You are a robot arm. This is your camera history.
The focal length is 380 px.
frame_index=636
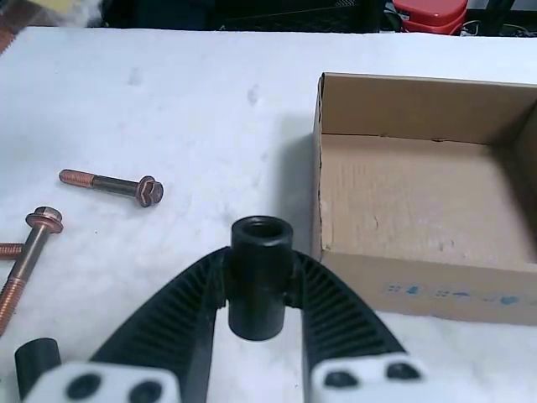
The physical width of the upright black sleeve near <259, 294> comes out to 2.5 centimetres.
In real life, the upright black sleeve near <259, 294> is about 4.1 centimetres long.
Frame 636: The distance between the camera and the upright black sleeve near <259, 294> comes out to 11.9 centimetres.
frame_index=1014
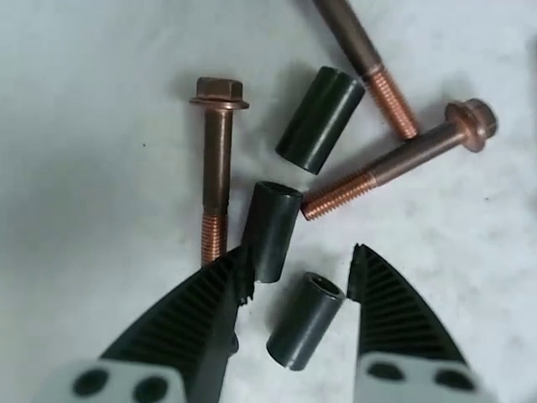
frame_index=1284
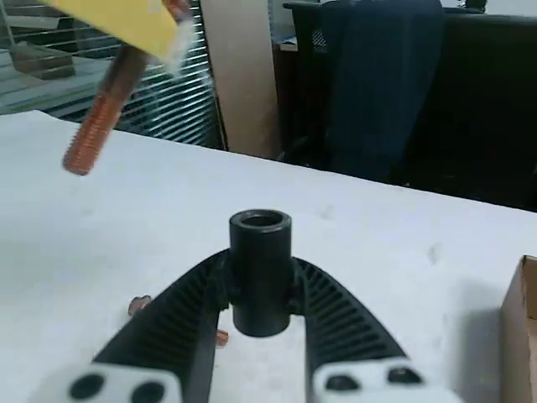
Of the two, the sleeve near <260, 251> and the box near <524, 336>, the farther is the box.
